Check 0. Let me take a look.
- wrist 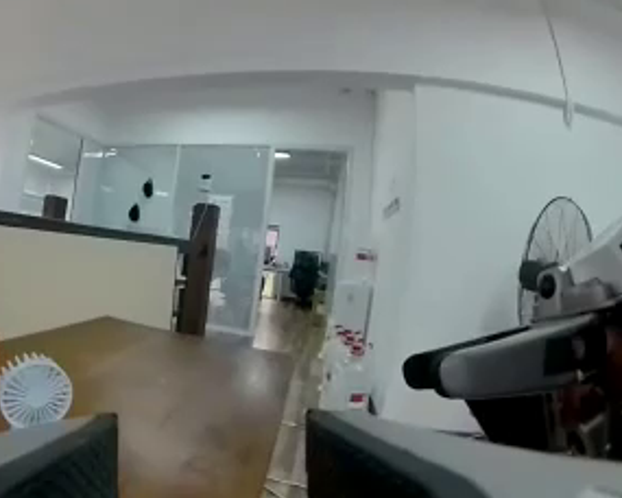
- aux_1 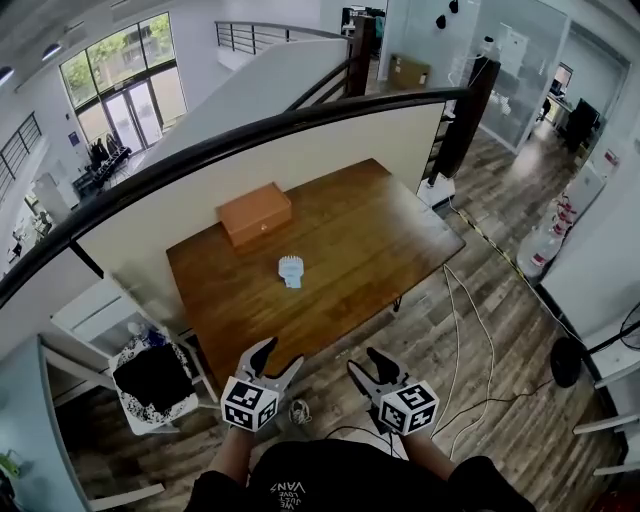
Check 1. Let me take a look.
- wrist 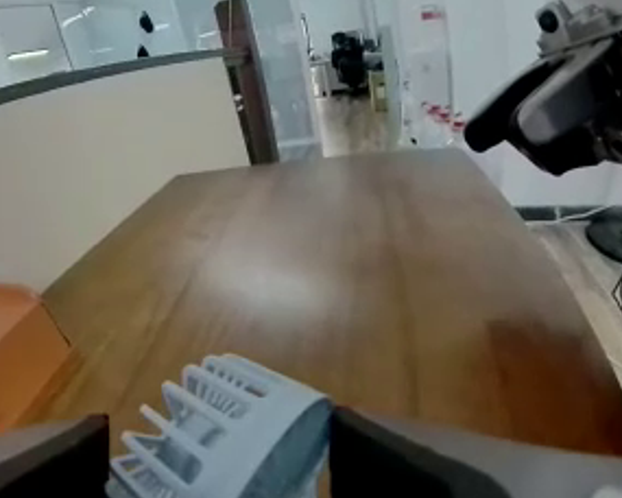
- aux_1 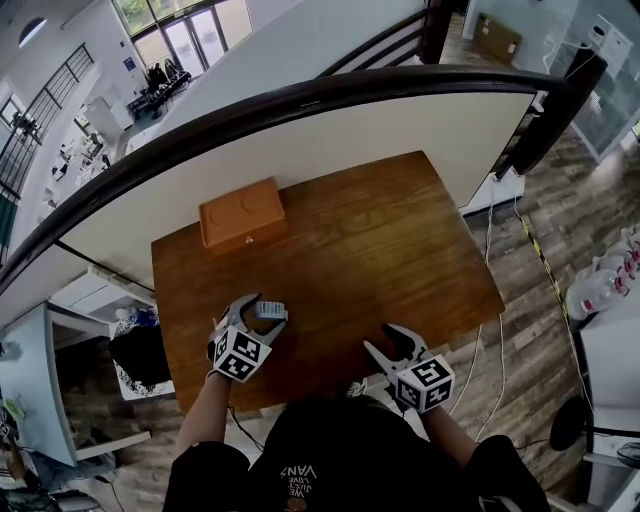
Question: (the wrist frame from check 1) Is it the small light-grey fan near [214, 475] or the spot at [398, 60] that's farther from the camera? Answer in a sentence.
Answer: As for the small light-grey fan near [214, 475] and the spot at [398, 60], the farther away is the spot at [398, 60].

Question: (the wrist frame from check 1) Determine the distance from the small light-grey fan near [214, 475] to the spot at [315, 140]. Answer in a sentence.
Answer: The small light-grey fan near [214, 475] and the spot at [315, 140] sit about 3.79 meters from each other.

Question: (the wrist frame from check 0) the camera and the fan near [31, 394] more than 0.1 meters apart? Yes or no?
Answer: yes

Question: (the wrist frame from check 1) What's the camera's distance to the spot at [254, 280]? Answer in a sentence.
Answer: The z-distance from the camera to the spot at [254, 280] is 0.34 meters.

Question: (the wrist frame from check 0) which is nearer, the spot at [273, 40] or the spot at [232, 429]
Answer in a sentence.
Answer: Comparing how far the spot at [273, 40] and the spot at [232, 429] are from the camera, the nearer is the spot at [232, 429].

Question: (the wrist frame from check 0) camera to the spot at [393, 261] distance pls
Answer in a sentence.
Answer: The camera sees the spot at [393, 261] at a depth of 2.30 meters.

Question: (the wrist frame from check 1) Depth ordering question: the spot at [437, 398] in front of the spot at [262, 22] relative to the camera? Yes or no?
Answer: yes

